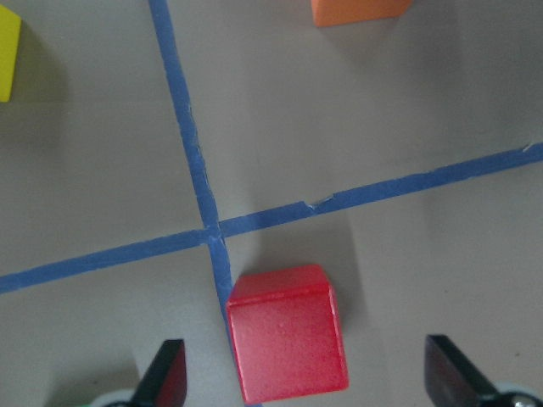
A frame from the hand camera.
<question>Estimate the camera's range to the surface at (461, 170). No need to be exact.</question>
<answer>About 22 cm.</answer>
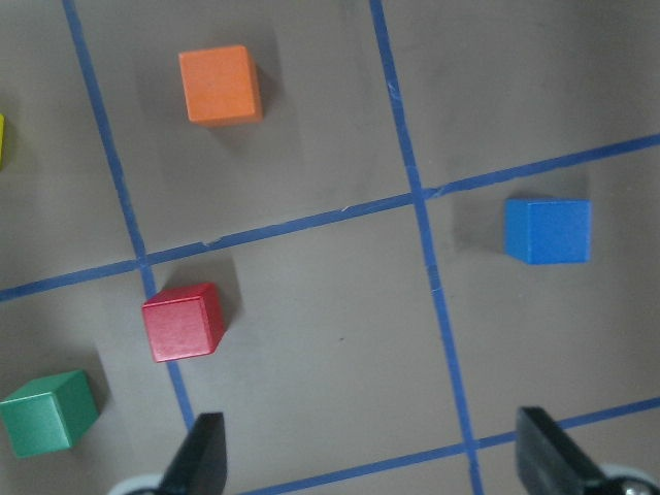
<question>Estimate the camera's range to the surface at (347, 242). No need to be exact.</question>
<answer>About 42 cm.</answer>
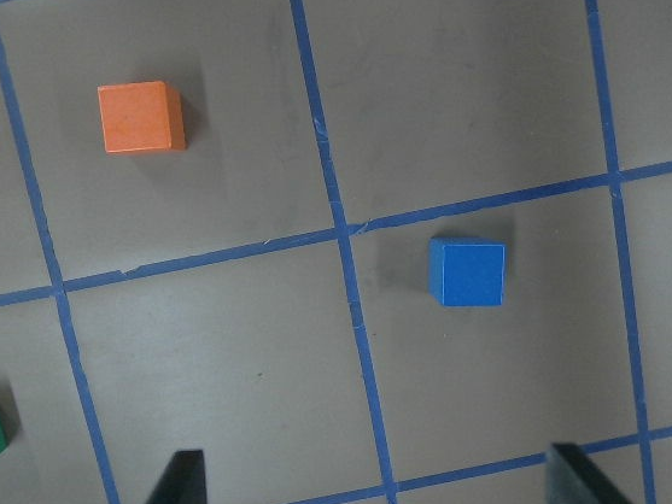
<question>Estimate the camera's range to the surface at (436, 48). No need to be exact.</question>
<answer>About 46 cm.</answer>
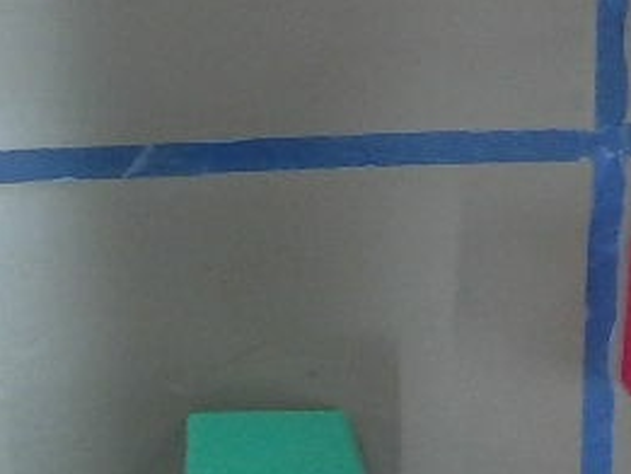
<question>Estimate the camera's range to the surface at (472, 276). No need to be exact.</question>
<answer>About 35 cm.</answer>
